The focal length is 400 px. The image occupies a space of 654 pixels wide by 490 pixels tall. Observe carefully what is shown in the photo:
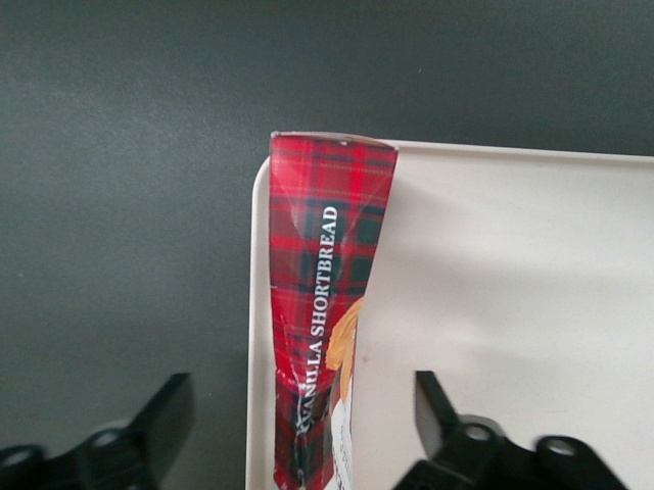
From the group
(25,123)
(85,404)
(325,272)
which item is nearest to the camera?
(325,272)

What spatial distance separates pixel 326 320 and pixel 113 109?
0.592 feet

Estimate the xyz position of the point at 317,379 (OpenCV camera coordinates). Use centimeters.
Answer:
(-0.4, 4.4, 13.4)

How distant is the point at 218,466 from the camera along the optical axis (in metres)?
0.248

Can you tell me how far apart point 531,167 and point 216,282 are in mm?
198

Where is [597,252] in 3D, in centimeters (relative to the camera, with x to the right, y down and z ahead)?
(16.3, 0.1, 24.0)

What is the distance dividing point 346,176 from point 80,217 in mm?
182

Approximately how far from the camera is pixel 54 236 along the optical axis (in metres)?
0.226

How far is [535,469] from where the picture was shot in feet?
0.314

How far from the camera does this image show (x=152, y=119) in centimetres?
22.1

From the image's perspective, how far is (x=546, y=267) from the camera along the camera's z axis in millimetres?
240

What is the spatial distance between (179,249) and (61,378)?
0.351 feet

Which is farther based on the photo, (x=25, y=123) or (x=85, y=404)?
(x=85, y=404)

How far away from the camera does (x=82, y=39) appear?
21.4 centimetres

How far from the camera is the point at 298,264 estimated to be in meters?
0.124

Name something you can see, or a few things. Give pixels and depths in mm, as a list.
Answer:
- red cookie box [322, 307]: 127 mm

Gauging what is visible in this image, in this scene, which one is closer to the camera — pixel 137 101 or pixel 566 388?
pixel 137 101

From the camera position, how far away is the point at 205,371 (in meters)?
0.239
